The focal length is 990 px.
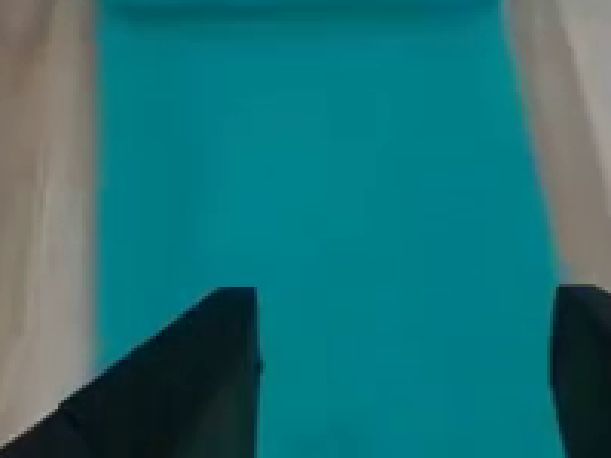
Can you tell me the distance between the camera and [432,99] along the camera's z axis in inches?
9.38

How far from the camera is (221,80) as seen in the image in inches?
9.37

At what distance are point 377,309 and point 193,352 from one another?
0.417 feet

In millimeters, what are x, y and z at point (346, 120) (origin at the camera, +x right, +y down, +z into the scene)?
(10, -26, 234)

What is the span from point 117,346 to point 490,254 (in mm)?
83

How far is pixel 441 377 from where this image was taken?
0.206 m

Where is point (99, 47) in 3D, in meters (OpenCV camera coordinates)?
(-0.051, -0.045, 0.240)

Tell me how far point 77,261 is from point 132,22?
6.6cm

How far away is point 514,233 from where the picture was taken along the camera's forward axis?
22.2 cm

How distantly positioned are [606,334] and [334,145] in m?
0.146

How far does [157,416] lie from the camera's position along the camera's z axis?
0.075m

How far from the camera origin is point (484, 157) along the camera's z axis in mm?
231

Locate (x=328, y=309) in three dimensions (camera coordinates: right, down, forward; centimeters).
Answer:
(0.5, 1.7, 21.1)

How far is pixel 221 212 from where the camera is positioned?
0.221 metres

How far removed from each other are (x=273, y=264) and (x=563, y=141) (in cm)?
7.6

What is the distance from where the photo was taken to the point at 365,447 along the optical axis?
198 mm

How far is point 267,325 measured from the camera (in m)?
0.208

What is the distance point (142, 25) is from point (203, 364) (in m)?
0.174
